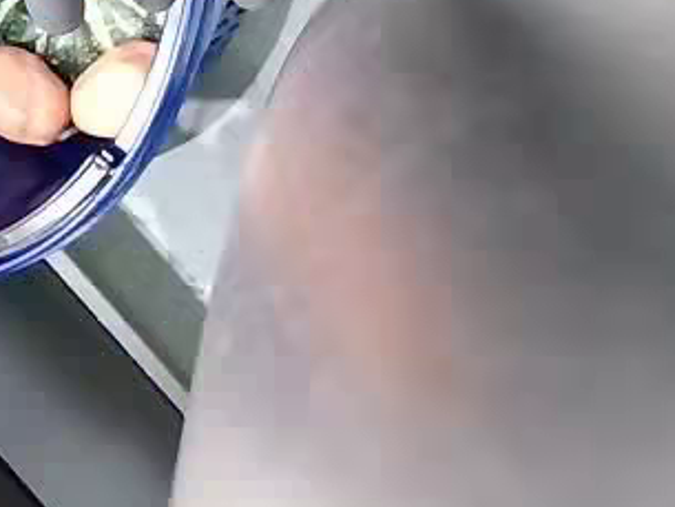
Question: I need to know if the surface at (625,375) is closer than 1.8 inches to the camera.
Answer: No

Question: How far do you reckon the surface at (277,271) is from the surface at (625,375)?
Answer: 1.7 inches

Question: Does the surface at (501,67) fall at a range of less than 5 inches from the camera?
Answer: Yes

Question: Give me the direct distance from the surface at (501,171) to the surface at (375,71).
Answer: 0.8 inches

